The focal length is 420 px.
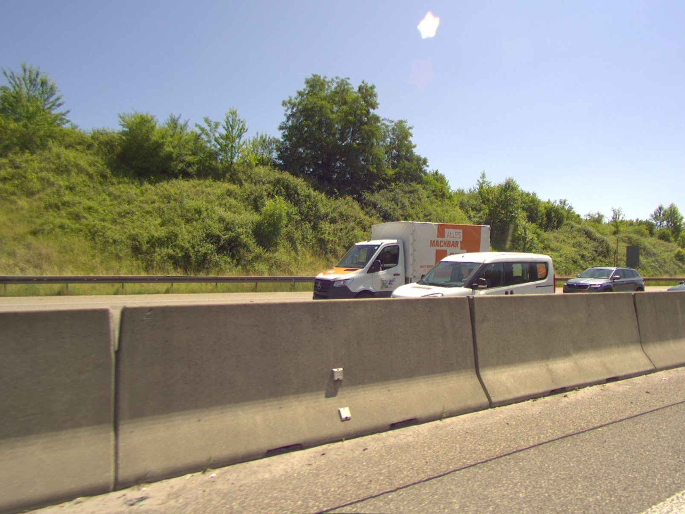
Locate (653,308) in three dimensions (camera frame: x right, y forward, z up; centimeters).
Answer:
(503, 675, -80)

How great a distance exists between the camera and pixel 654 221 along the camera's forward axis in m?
66.4

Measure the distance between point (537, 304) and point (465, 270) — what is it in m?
5.58

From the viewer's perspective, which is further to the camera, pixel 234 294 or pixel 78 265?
pixel 78 265

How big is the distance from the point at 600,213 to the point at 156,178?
54.6 meters

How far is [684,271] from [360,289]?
56.4 meters

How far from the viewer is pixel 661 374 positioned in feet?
19.1

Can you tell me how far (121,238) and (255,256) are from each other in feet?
23.6

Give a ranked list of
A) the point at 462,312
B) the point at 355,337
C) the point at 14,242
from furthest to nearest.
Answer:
the point at 14,242, the point at 462,312, the point at 355,337

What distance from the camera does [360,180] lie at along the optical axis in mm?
38928

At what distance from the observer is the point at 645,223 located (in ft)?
211

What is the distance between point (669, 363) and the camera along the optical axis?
21.3 ft

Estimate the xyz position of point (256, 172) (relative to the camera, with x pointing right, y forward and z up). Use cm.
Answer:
(-663, 3260, 624)

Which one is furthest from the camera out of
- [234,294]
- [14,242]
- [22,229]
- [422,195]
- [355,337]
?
[422,195]

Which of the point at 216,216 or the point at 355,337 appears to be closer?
the point at 355,337

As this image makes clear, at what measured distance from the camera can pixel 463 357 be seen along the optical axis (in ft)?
15.1

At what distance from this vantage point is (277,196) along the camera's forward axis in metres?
31.8

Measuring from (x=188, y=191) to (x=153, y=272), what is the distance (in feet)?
36.7

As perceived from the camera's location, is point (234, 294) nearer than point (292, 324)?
No

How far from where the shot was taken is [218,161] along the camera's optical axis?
1398 inches

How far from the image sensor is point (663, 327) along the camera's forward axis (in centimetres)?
686

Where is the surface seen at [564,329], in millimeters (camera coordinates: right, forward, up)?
(2930, 5506, -918)

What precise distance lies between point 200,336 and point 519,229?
4017 centimetres
